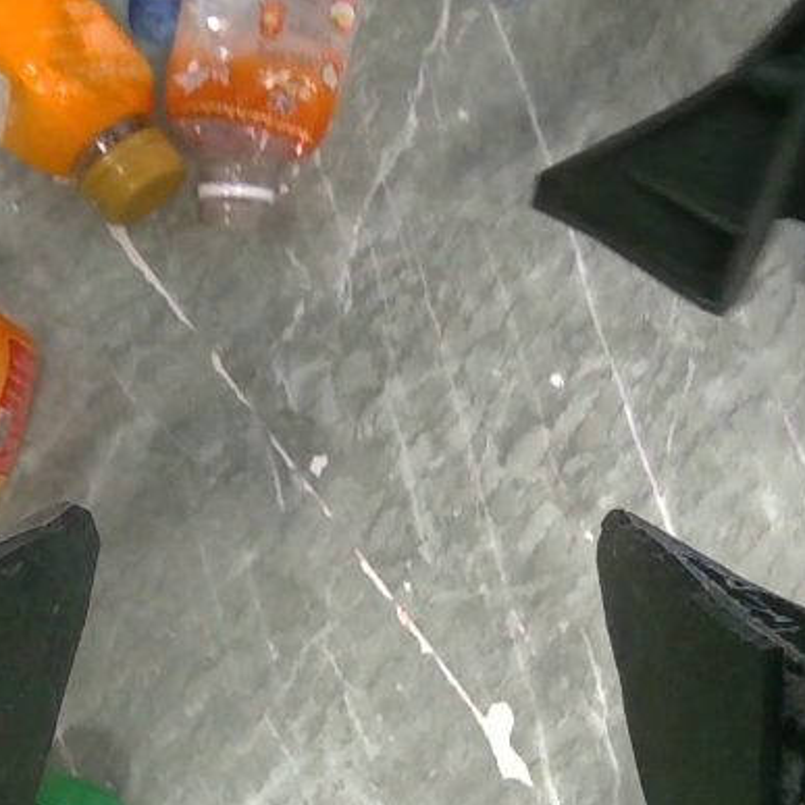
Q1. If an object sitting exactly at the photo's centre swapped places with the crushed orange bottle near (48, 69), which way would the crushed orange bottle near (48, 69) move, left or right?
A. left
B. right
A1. B

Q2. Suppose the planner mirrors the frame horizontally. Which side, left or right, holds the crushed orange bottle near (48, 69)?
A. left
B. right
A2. B

